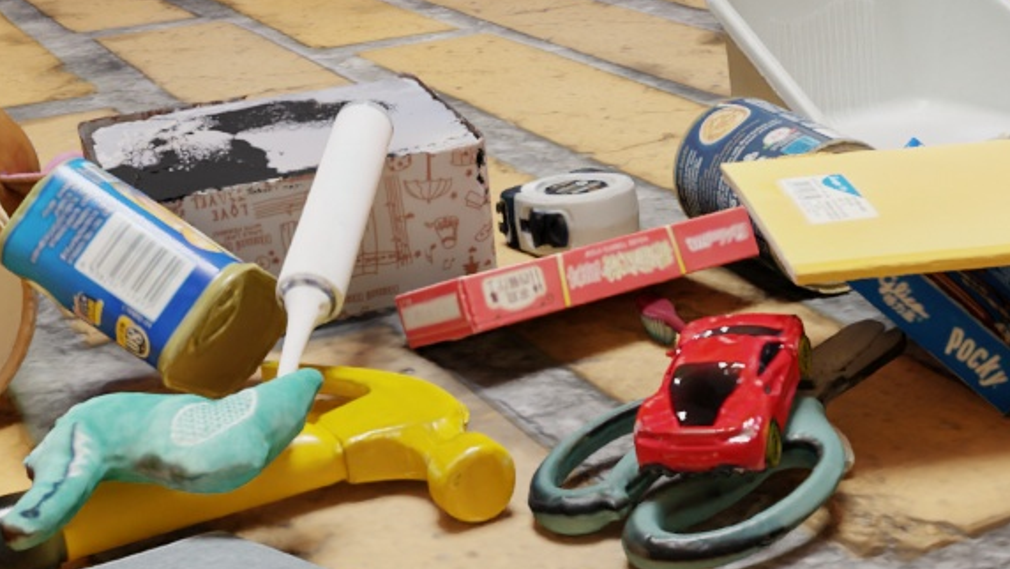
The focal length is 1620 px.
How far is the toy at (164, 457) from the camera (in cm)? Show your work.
Opposite edges: (23, 463), (324, 382)
Physical size parallel to the image plane: about 10.1 cm
Apparent size = sqrt((324 - 23)^2 + (463 - 382)^2) = 312 px
Depth = focal length * physical size / apparent size = 1620 * 10.1 / 312 = 52.4 cm
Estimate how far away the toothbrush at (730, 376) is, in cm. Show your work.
Opposite edges: (667, 300), (667, 471)
Physical size parallel to the image plane: about 7.0 cm
Apparent size = 471 - 300 = 171 px
Depth = focal length * physical size / apparent size = 1620 * 7.0 / 171 = 66.3 cm
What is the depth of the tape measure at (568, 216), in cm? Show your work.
Opposite edges: (500, 227), (638, 196)
Physical size parallel to the image plane: about 7.5 cm
Apparent size = sqrt((638 - 500)^2 + (227 - 196)^2) = 141 px
Depth = focal length * physical size / apparent size = 1620 * 7.5 / 141 = 86.2 cm
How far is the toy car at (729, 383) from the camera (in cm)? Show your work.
Opposite edges: (639, 404), (793, 404)
Physical size parallel to the image plane: about 5.4 cm
Apparent size = 793 - 639 = 154 px
Depth = focal length * physical size / apparent size = 1620 * 5.4 / 154 = 56.8 cm
